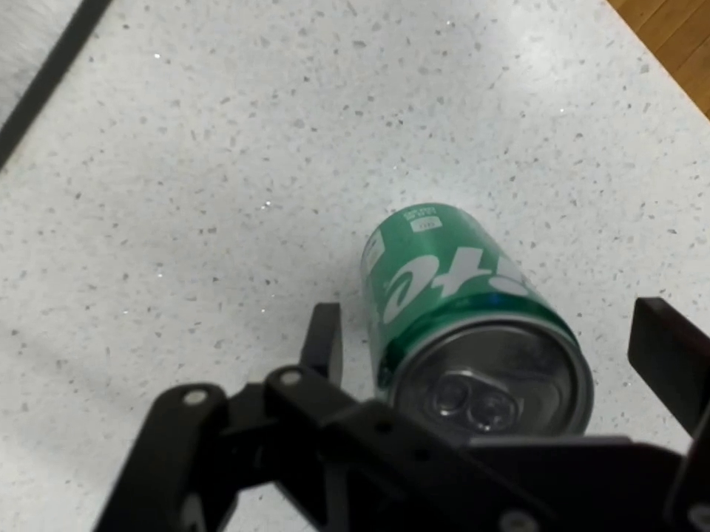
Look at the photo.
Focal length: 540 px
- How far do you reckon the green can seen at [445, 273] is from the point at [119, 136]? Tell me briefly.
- About 14 centimeters.
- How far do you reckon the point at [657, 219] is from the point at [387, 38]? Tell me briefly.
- About 14 centimeters.
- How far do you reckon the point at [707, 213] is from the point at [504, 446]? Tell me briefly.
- About 20 centimeters.
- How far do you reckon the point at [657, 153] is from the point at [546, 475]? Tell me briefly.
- About 18 centimeters.
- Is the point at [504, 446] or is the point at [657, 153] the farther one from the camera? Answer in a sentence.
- The farther one is the point at [657, 153].
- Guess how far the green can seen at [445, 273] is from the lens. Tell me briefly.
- Estimated at 15 centimeters.
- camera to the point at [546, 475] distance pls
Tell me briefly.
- Depth: 9 centimeters.
